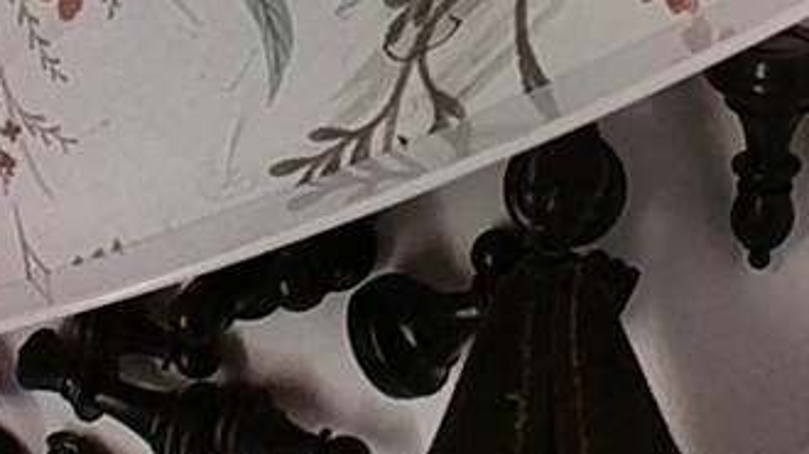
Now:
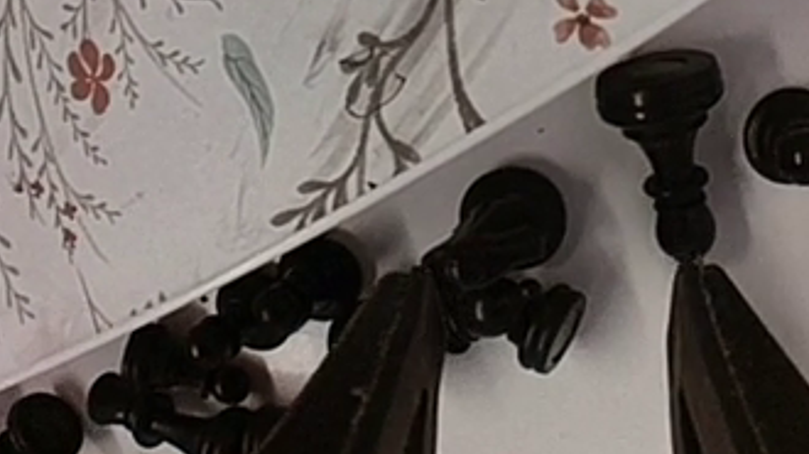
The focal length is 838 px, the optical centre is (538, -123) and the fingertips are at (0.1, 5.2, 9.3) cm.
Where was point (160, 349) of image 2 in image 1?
[125, 314]
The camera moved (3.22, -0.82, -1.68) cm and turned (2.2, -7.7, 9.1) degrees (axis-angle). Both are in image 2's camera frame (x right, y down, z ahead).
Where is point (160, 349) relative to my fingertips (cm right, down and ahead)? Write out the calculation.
Match in image 1: (125, 314)
Lens distortion: too large to triangulate
Estimated depth ≈ 13.1 cm
Right of the camera ≈ -7.2 cm
Down from the camera ≈ 9.0 cm
Offset = (right, down, depth) - fingertips = (-7.2, 9.0, 13.1) - (0.1, 5.2, 9.3) = (-7.3, 3.8, 3.8) cm
Between the fingers? no
